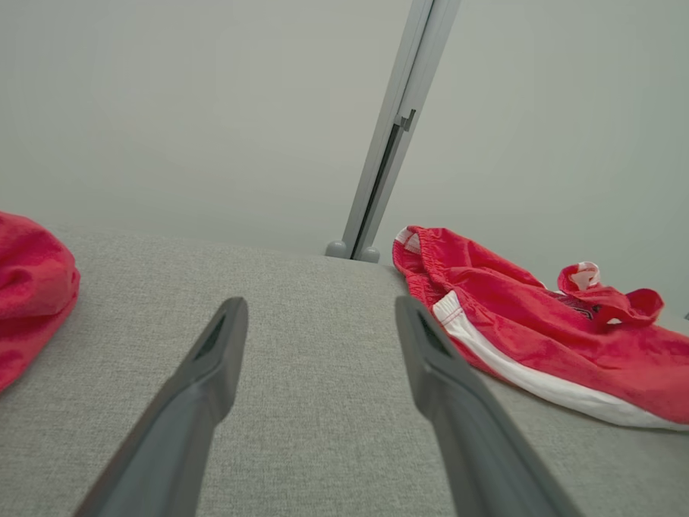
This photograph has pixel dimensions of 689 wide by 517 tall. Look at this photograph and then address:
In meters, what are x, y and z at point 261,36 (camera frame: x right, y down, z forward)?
(-0.120, -0.321, 0.548)

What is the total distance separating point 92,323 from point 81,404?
0.212 ft

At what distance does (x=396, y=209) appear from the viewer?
28.98 inches

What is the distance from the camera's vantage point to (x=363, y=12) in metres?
0.558

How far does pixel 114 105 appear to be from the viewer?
55.6cm

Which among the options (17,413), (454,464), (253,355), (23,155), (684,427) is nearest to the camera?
(454,464)

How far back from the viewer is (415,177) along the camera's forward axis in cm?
70.8

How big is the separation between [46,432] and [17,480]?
2.3 centimetres

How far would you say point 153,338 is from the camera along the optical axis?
22.6cm

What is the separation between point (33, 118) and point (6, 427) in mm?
577

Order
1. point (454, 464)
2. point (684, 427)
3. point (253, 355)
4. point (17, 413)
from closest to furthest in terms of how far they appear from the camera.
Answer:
point (454, 464) < point (17, 413) < point (253, 355) < point (684, 427)

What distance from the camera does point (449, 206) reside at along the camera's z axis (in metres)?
0.748

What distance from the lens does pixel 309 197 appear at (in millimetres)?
690

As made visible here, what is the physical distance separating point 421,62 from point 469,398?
0.645m

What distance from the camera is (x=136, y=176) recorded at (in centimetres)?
61.6

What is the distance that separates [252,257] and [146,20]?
40.1 cm

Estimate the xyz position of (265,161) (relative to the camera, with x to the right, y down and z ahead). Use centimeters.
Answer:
(-13.4, -16.5, 64.3)

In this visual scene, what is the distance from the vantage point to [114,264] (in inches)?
11.44

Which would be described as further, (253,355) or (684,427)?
(684,427)

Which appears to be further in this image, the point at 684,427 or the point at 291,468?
the point at 684,427

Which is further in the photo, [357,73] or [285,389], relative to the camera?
[357,73]

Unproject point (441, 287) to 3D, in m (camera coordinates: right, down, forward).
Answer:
(0.094, 0.028, 0.366)

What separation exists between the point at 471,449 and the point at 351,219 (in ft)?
2.219
